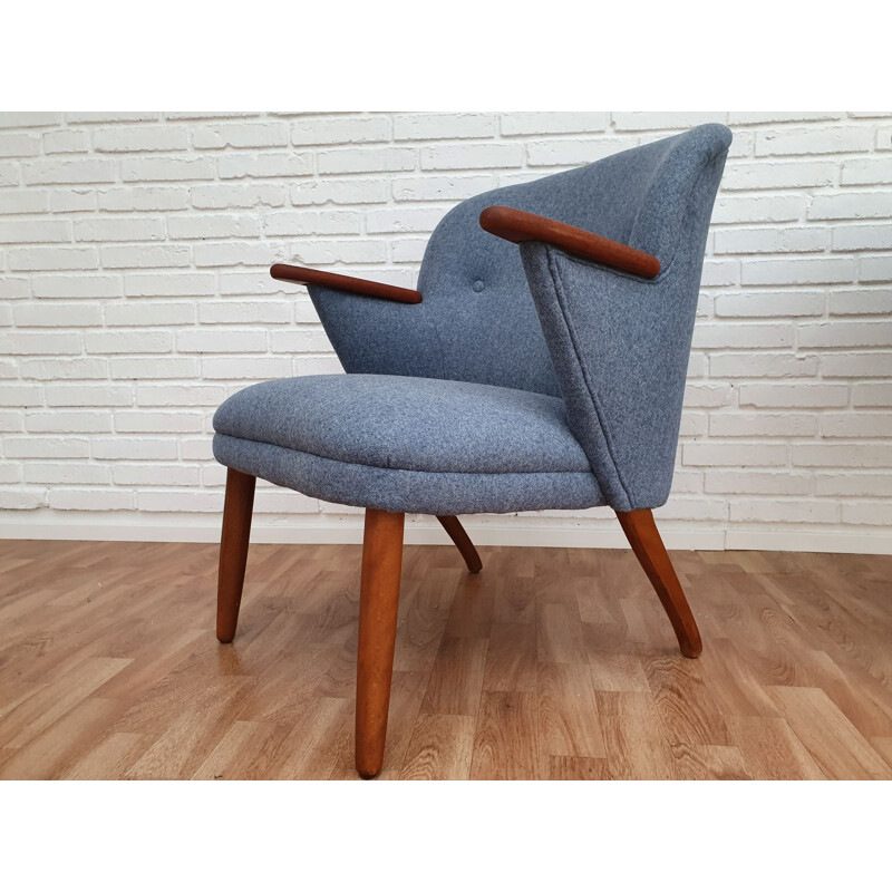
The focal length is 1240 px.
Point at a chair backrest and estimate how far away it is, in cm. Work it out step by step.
Location: (572, 197)
Endpoints: (434, 340), (726, 128)
Apparent span = √((726 - 434)² + (340 - 128)²) = 361 px
True span ≈ 63.0 cm
Depth = focal length × true span / apparent span = 1240 × 63.0 / 361 = 216.4 cm
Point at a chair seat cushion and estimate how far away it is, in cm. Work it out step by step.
Location: (408, 445)
Endpoints: (214, 425), (589, 465)
Apparent span = √((589 - 214)² + (465 - 425)²) = 377 px
True span ≈ 50.3 cm
Depth = focal length × true span / apparent span = 1240 × 50.3 / 377 = 165.4 cm
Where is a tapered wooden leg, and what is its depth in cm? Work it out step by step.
Location: (376, 636)
Endpoints: (367, 776), (385, 511)
Apparent span = √((385 - 367)² + (776 - 511)²) = 266 px
True span ≈ 34.2 cm
Depth = focal length × true span / apparent span = 1240 × 34.2 / 266 = 159.4 cm
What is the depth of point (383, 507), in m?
1.589
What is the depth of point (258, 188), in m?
2.777
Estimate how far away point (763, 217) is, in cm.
262.6
